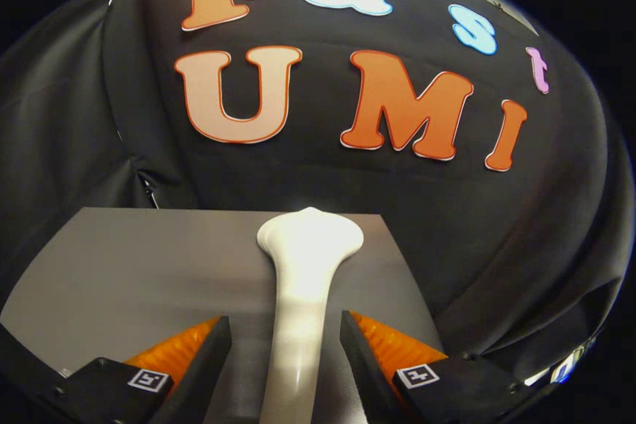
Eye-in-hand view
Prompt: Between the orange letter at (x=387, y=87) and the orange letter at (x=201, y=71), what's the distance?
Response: roughly 482 mm

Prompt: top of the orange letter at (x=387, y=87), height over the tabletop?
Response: roughly 304 mm

